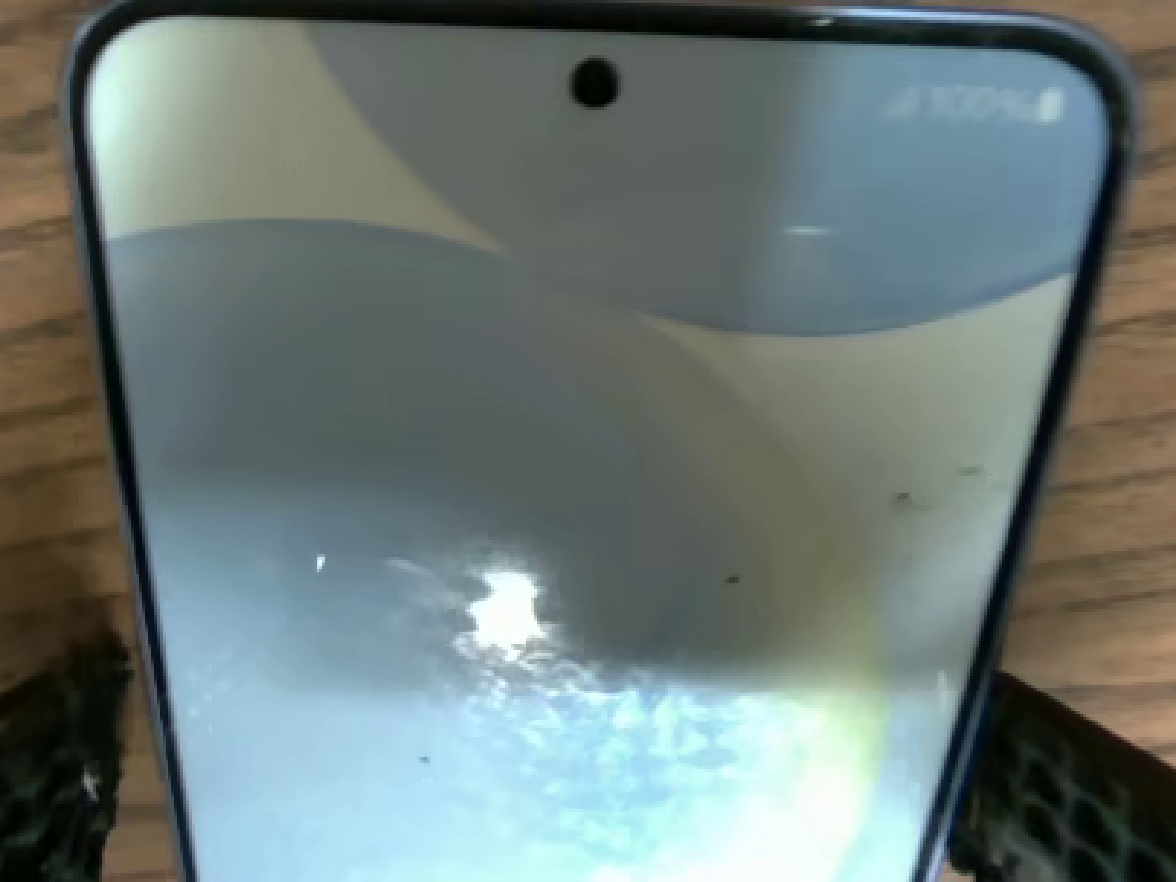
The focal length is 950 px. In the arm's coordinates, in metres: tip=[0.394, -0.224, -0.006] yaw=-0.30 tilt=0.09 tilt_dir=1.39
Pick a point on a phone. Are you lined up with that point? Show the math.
Phone: at (590, 279)
Where the gripper would land: (530, 712)
Offset right in the picture ≈ 0.004 m
Offset up in the picture ≈ 0.046 m
Picture right, in the arm's axes = (cos(yaw), sin(yaw)) = (cos(-0.30), sin(-0.30)) = (0.955, -0.296)
Picture up, in the arm's axes = (-sin(yaw), cos(yaw)) = (0.296, 0.955)
Move = offset right × picture right + offset up × picture up = 0.004 × (0.955, -0.296) + 0.046 × (0.296, 0.955) = (0.017, 0.043) m
New position = tip + move = (0.394, -0.224) + (0.017, 0.043) = (0.411, -0.181) m
Length of the move = √(0.017² + 0.043²) = 0.046 m
Lined up (within 0.02 m)? 0.046 ≥ 0.02, so no
